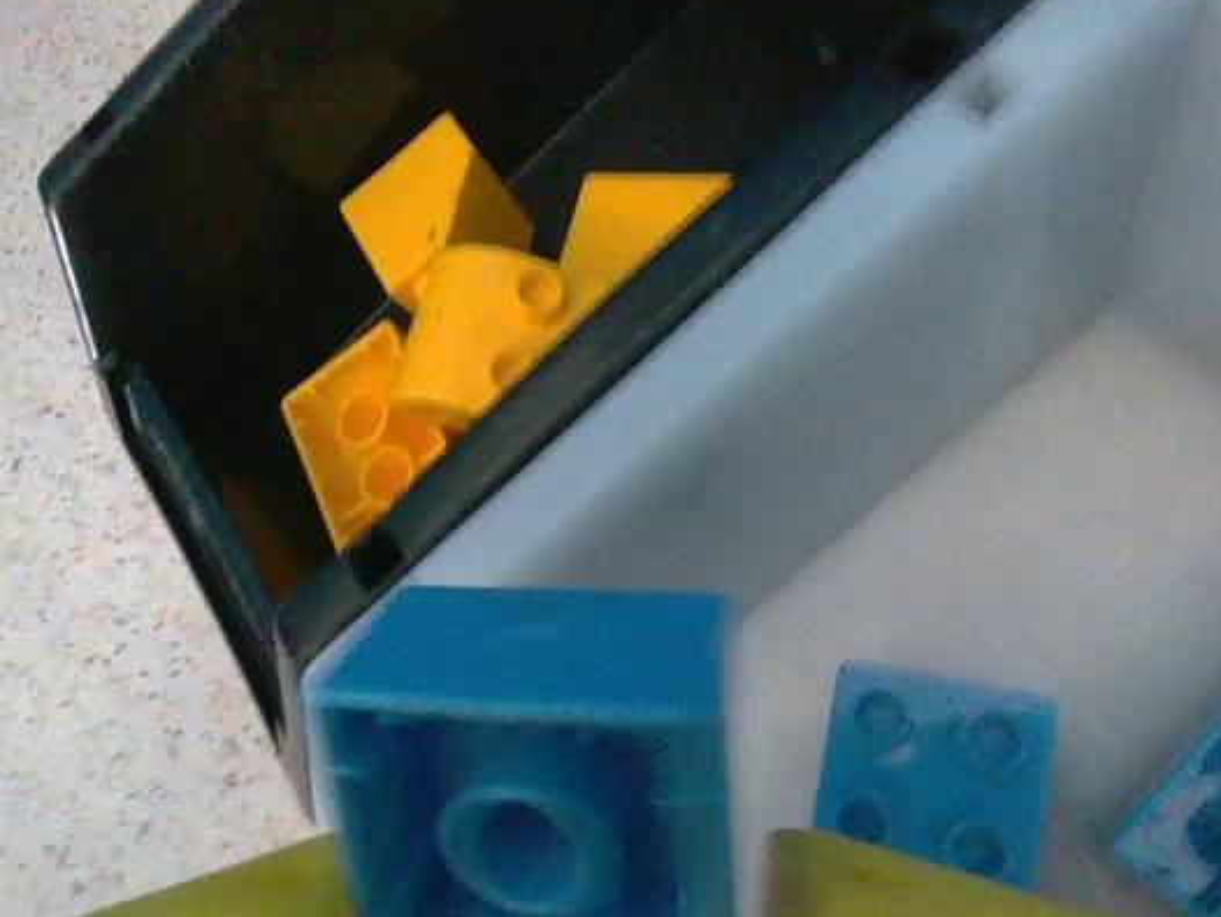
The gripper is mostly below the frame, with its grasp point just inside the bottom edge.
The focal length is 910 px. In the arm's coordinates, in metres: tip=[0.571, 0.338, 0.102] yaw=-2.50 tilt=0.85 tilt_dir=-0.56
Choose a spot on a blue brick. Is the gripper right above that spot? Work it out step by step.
Blue brick: at (523, 829)
Spot straight below the gripper: (574, 876)
Offset right in the image ≈ 0.002 m
Offset up in the image ≈ 0.005 m
Image right, in the arm's axes = (cos(yaw), sin(yaw)) = (cos(-2.50), sin(-2.50)) = (-0.801, -0.598)
Image up, in the arm's axes = (-sin(yaw), cos(yaw)) = (0.598, -0.801)
Move = offset right × image right + offset up × image up = 0.002 × (-0.801, -0.598) + 0.005 × (0.598, -0.801) = (0.001, -0.005) m
New position = tip + move = (0.571, 0.338) + (0.001, -0.005) = (0.572, 0.333) m
Distance to move = √(0.001² + (-0.005)²) = 0.005 m
Lined up (within 0.02 m)? 0.005 < 0.02, so yes
